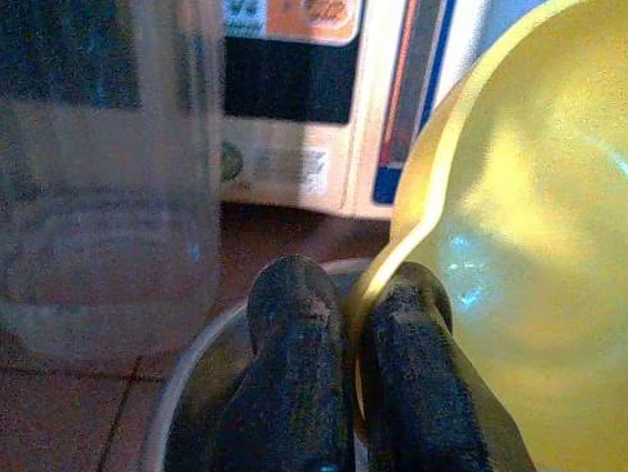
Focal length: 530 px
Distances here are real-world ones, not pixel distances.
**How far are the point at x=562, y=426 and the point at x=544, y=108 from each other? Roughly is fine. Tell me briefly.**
Estimated: 3 inches.

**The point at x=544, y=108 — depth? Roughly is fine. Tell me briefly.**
Close to 6 inches.

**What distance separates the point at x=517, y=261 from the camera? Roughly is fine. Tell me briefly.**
Depth: 6 inches.

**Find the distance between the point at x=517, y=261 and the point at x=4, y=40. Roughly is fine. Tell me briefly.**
6 inches or so.

